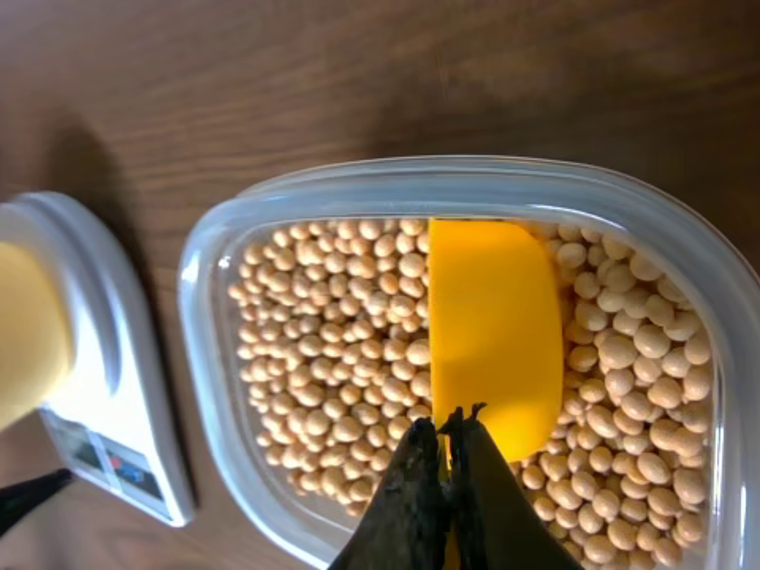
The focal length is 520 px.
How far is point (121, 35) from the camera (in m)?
0.263
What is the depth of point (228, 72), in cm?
22.9
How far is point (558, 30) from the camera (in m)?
0.154
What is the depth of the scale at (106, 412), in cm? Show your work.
Physical size ≈ 22.2 cm
Opposite edges: (35, 193), (148, 511)
Apparent size = √((148 − 35)² + (511 − 193)²) = 337 px
Distance from the camera = focal length × physical size / apparent size = 520 × 22.2 / 337 = 34.3 cm
